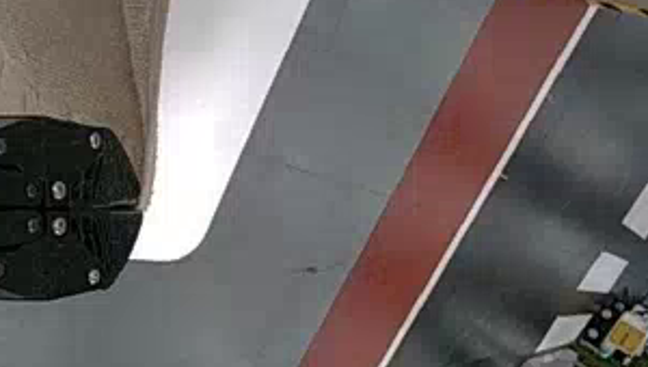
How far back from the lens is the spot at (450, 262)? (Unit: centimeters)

about 299.8 centimeters

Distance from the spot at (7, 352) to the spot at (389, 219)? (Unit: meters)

about 1.622 meters

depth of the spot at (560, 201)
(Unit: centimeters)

about 385.8 centimeters

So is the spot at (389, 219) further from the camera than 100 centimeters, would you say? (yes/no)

yes

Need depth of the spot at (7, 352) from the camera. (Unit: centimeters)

about 128.8 centimeters

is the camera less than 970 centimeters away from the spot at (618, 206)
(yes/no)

yes

